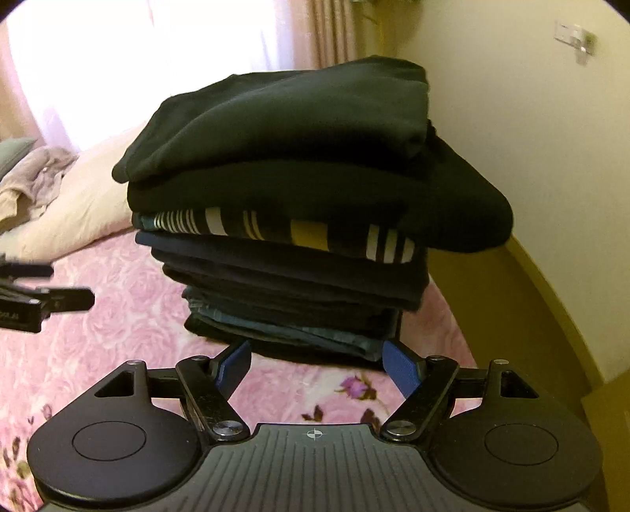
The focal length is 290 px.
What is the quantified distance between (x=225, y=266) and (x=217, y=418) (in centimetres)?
26.0

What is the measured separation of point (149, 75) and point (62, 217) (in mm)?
1242

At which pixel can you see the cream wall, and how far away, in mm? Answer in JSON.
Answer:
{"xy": [532, 118], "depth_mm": 882}

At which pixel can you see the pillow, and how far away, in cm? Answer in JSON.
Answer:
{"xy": [79, 213], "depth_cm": 70.9}

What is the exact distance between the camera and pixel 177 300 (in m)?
0.52

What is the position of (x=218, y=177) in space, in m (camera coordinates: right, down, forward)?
(-0.073, -0.071, 0.219)

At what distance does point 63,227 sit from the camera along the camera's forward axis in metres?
0.69

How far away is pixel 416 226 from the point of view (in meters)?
0.18

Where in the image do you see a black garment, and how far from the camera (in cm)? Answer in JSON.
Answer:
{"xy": [315, 197], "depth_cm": 19.4}

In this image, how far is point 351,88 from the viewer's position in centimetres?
20.5

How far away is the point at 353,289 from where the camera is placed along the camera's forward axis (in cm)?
26.4

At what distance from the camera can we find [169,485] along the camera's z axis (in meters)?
0.04

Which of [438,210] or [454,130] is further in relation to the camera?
[454,130]

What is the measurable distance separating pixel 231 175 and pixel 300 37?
6.246ft

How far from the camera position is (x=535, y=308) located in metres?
1.11

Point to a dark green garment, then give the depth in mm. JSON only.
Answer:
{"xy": [284, 114], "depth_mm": 184}

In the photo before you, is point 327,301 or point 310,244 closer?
point 310,244

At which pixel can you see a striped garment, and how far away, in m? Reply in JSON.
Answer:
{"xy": [276, 227], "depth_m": 0.233}

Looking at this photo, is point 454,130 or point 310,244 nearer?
point 310,244

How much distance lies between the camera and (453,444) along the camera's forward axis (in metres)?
0.05

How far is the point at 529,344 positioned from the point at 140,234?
1.45m

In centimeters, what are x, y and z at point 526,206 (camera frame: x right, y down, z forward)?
(106.6, -28.4, 110.6)
